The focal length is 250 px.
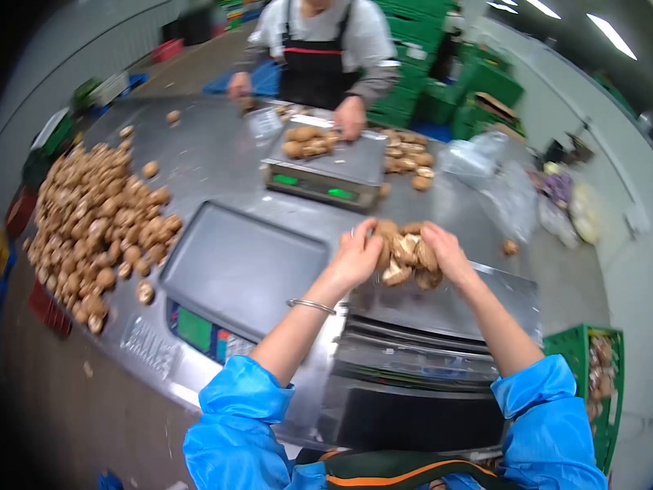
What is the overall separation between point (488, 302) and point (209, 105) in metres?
1.330

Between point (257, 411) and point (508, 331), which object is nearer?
point (257, 411)

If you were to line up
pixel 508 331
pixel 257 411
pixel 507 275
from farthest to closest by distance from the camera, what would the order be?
pixel 507 275
pixel 508 331
pixel 257 411

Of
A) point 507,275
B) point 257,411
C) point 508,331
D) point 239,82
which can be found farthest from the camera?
point 239,82

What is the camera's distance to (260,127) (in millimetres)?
899

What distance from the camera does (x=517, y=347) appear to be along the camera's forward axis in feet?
0.833

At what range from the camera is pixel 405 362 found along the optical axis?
0.389 metres

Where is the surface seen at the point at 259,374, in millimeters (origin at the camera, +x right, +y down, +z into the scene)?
(-75, 137, 235)

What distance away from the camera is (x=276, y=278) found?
19.21 inches

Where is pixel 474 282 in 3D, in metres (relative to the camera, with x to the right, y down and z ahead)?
(0.207, 0.054, 0.307)

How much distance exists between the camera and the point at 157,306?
1.786 ft

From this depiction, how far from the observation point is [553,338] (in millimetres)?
507

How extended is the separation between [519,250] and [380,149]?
2.220ft

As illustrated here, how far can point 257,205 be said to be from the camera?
75.3cm

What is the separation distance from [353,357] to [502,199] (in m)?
0.887

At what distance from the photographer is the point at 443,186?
3.104 ft

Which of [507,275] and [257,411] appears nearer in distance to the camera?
[257,411]

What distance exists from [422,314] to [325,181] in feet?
1.449

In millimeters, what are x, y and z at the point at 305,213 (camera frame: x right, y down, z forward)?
(-62, -93, 739)

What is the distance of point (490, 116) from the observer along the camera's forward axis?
5.774 feet

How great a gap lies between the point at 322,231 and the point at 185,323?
421 mm

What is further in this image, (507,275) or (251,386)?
(507,275)

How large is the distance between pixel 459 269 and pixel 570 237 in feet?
3.994
